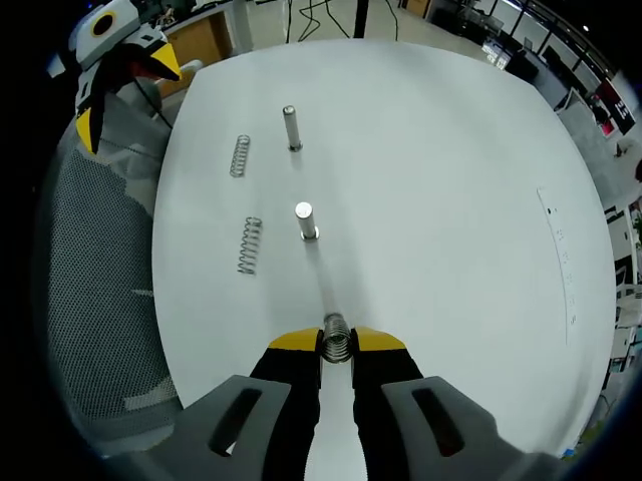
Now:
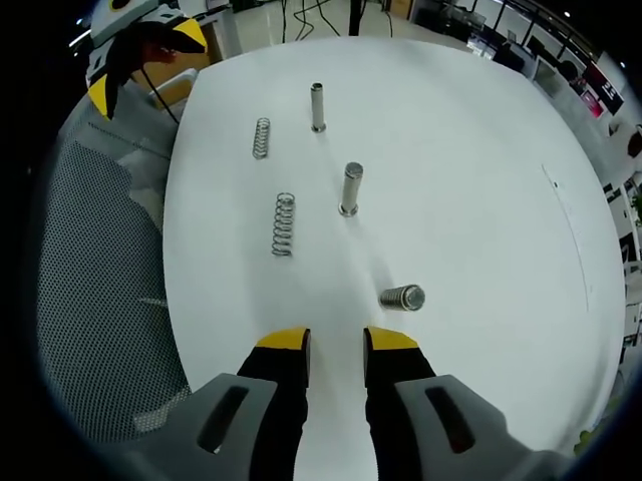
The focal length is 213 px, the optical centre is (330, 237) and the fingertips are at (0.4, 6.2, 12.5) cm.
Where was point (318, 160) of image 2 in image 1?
[290, 181]
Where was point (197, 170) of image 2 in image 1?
[181, 185]
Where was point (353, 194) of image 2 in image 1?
[310, 227]
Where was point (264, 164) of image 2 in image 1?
[239, 184]
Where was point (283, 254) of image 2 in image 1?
[248, 273]
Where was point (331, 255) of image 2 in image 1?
[290, 276]
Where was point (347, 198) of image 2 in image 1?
[305, 229]
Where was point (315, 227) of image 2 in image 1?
[278, 250]
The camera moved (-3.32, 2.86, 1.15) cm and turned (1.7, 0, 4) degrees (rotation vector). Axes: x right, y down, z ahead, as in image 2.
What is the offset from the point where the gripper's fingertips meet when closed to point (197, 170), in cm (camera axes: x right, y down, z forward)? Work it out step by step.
In image 1: (181, 185)
Lens distortion: too large to triangulate
Estimated depth ~ 19.8 cm
Right of the camera ~ -15.1 cm
Down from the camera ~ -7.6 cm
From the fingertips = (right, down, depth) - fingertips = (-15.1, -7.6, 19.8) - (0.4, 6.2, 12.5) = (-15.5, -13.8, 7.3) cm
Between the fingers? no
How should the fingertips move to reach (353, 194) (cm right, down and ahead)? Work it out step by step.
In image 1: (310, 227)
Lens distortion: small
Corrected for the turn = (310, 227) rotated by (-1.7, 0, -4) degrees = (310, 235)
Disparity in x = 310 - 353 = -43 px
Pixels from centre = 310 - 330 = -20 px
Depth = (focal length * move right - pixels from centre * move ahead) / disparity = (213 * (-3.32) - (-20) * 1.15) / (-43) = (-707.16 - (-23)) / (-43) = -684.16 / (-43) = 15.9 cm
Right of the camera = (x - centre x) * depth / focal length = (353 - 330) * 15.9 / 213 = 1.7 cm
Down from the camera = (y - centre y) * depth / focal length = (194 - 237) * 15.9 / 213 = -3.2 cm
From the fingertips = (right, down, depth) - fingertips = (1.7, -3.2, 15.9) - (0.4, 6.2, 12.5) = (1.3, -9.4, 3.4) cm
Between the fingers? no
